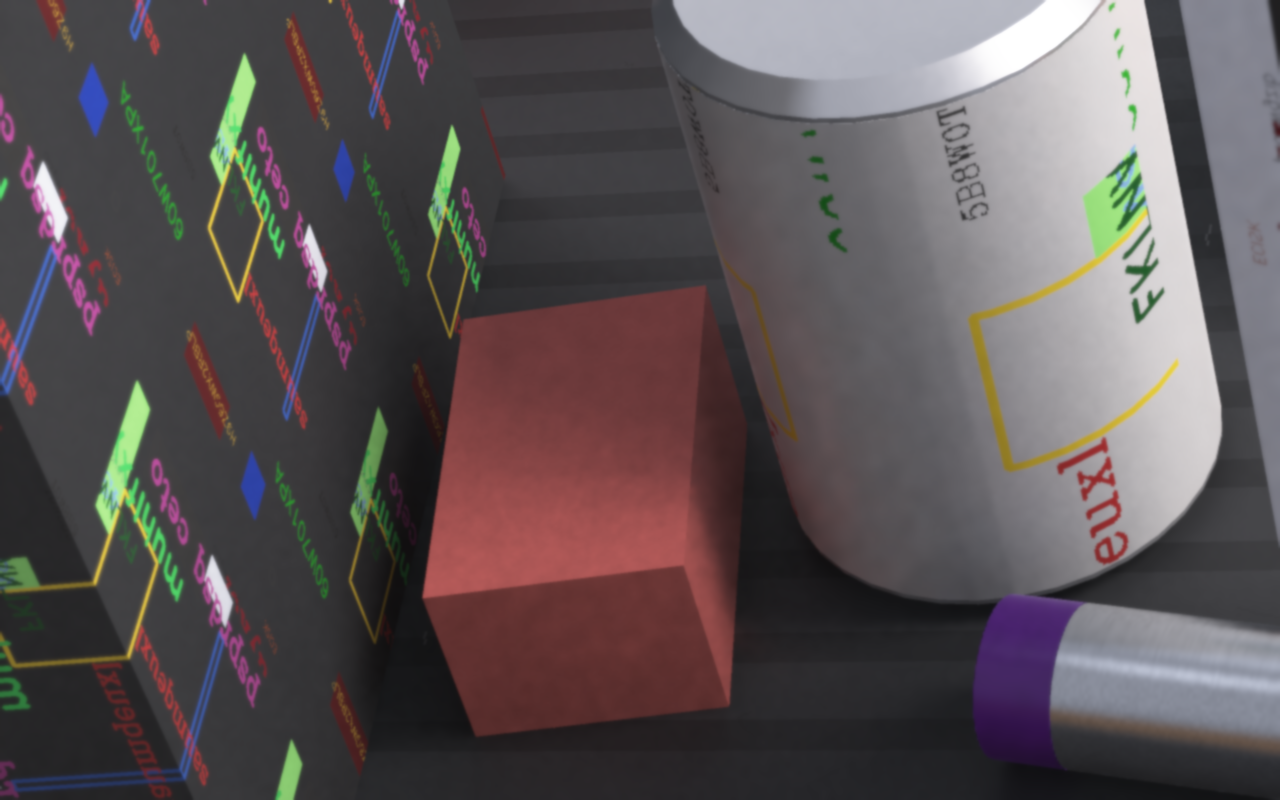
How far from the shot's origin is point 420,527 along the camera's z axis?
27.37 inches

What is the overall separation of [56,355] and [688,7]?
11.7 cm

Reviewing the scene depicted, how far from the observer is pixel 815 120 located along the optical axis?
580 mm

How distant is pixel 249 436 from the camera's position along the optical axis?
0.61m

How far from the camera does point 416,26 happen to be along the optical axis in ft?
2.35

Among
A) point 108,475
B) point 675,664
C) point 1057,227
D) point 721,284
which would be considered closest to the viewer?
point 108,475

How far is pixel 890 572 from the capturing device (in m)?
0.65

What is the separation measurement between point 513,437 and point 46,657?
0.12 meters

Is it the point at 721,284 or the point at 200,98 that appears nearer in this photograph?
the point at 200,98

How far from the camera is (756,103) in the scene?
23.00 inches

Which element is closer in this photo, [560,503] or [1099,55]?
[1099,55]

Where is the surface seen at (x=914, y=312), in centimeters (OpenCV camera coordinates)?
(4.2, -1.3, 60.1)

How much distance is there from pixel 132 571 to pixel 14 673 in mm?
23

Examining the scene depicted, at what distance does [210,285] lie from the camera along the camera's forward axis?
604 mm

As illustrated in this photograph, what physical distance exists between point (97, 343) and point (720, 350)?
0.15 metres

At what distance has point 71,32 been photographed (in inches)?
22.03

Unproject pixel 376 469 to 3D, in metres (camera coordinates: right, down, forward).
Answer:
(-0.045, 0.012, 0.674)

